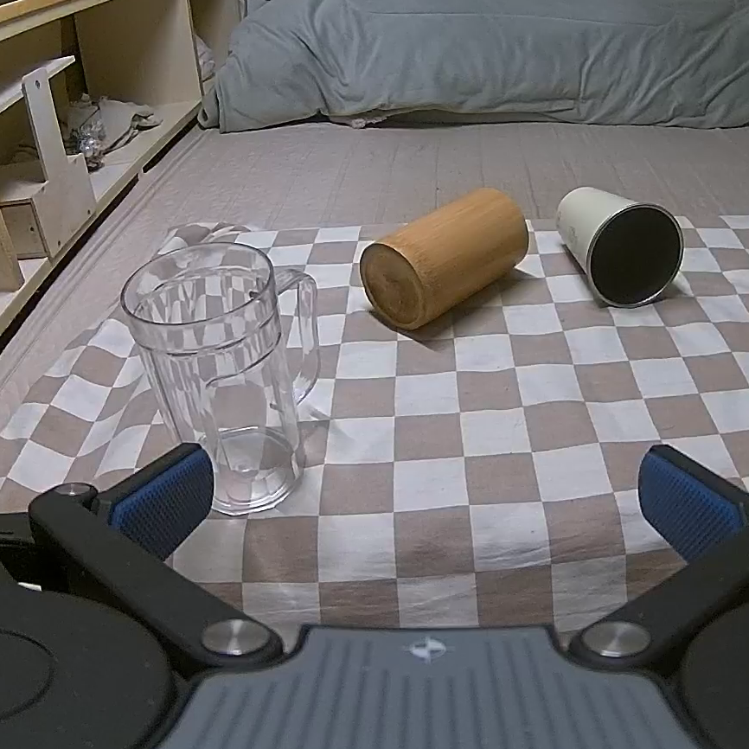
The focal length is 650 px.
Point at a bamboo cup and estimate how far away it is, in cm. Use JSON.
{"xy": [419, 271], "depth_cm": 43.7}
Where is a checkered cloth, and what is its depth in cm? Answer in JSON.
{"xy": [468, 485], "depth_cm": 34.8}
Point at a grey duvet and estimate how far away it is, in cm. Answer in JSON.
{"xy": [564, 21], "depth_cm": 109.3}
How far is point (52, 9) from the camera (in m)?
0.607
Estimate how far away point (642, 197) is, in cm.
84.7
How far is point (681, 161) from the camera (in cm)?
95.8
